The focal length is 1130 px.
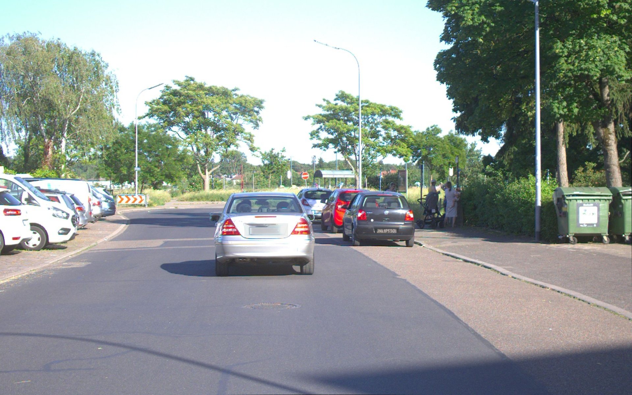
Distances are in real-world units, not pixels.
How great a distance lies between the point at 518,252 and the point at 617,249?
7.38 feet

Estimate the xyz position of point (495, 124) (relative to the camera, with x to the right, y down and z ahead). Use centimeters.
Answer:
(590, -221, 3664)

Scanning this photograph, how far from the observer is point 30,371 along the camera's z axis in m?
9.29

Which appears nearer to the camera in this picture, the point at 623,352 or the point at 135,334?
the point at 623,352

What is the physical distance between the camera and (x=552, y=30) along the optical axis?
31.7 metres

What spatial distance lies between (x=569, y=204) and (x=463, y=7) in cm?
680

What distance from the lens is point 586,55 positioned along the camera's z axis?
30347 mm

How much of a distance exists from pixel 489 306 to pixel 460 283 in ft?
11.7

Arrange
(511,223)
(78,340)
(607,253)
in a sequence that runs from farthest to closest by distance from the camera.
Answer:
1. (511,223)
2. (607,253)
3. (78,340)

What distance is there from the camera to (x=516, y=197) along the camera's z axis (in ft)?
110

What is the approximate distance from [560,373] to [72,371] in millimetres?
4027

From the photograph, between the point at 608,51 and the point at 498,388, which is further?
the point at 608,51

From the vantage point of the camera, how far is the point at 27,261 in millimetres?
24410

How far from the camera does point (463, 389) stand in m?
8.49

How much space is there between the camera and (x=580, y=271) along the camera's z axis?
20940 mm

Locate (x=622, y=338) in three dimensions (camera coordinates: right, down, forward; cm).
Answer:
(315, 147, 1152)

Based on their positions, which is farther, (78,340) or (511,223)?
(511,223)

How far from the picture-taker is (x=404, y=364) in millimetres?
9774

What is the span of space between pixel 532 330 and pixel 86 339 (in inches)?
183

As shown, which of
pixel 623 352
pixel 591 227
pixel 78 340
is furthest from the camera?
pixel 591 227

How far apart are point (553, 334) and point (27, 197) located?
17.9 metres

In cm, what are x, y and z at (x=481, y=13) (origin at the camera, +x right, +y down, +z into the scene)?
(461, -493, 3114)

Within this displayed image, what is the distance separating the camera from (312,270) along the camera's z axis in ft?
61.8
